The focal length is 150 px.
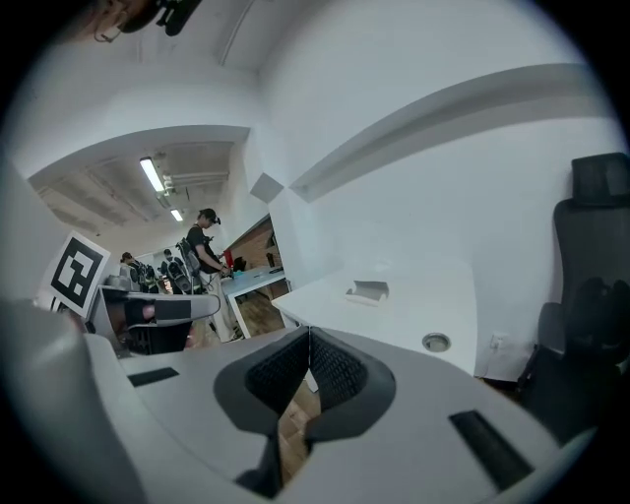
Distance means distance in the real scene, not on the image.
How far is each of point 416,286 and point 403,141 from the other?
695 millimetres

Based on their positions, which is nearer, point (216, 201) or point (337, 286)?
point (337, 286)

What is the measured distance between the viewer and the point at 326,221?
113.5 centimetres

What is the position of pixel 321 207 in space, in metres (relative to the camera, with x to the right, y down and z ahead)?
(0.053, -0.361, 1.135)

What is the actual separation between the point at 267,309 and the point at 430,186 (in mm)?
2697

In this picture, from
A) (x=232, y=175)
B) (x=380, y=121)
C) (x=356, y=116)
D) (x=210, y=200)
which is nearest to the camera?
(x=380, y=121)

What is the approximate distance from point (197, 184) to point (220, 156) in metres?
0.844

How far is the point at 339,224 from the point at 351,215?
13.3 cm

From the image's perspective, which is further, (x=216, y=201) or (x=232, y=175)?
(x=216, y=201)

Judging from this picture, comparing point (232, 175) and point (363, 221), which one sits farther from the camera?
point (232, 175)

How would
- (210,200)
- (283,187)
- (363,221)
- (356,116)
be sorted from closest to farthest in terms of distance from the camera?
(356,116) → (363,221) → (283,187) → (210,200)

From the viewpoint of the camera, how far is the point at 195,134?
0.863 m

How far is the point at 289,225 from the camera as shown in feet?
3.968

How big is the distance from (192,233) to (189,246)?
0.480 ft

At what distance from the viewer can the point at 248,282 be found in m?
1.534

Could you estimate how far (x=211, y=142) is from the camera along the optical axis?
6.323ft

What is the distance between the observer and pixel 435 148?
0.476 m

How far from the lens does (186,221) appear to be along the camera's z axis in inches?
166.17

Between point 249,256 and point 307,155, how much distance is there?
2744 mm

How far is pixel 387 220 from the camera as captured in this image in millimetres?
769

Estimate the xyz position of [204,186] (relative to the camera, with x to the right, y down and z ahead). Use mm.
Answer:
(-2859, -1728, 3146)

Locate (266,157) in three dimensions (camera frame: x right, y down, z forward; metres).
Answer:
(-0.384, -0.764, 1.031)

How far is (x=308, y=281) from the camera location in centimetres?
121.8
